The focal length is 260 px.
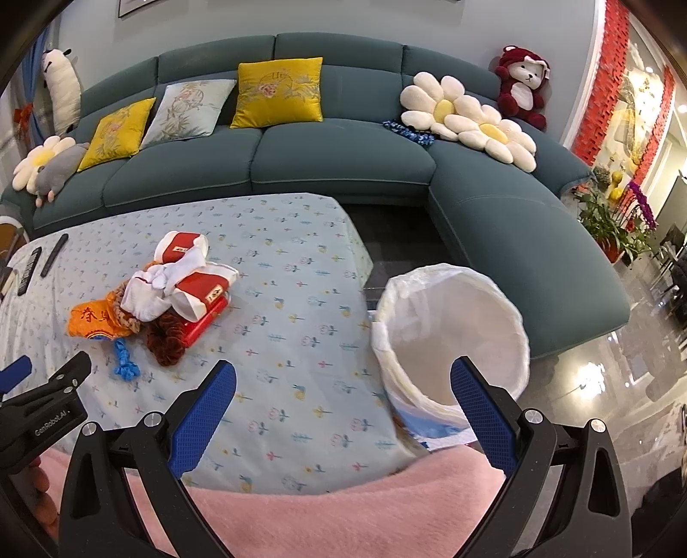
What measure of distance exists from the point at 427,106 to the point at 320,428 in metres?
1.500

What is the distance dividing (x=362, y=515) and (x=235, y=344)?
0.865 ft

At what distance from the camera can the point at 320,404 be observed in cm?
29.8

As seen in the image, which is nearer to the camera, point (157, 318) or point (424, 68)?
point (157, 318)

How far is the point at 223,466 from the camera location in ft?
0.757

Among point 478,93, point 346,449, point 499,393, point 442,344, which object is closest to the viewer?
point 499,393

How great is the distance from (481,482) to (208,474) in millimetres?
295

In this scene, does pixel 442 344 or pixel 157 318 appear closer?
pixel 157 318

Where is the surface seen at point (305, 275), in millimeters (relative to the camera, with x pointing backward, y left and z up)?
(-426, 63, 20)

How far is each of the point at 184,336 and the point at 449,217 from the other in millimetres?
818

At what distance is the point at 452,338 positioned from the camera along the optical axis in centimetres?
50.8

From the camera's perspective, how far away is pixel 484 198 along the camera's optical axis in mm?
756

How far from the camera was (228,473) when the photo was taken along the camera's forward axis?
227 millimetres

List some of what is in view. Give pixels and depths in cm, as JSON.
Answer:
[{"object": "white-lined trash bin", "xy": [455, 339], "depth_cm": 50.4}]

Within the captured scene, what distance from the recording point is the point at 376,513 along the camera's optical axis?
177 millimetres

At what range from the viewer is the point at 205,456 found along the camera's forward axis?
234mm

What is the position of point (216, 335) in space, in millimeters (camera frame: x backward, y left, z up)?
(-340, 181, -66)

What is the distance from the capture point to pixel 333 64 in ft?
3.459
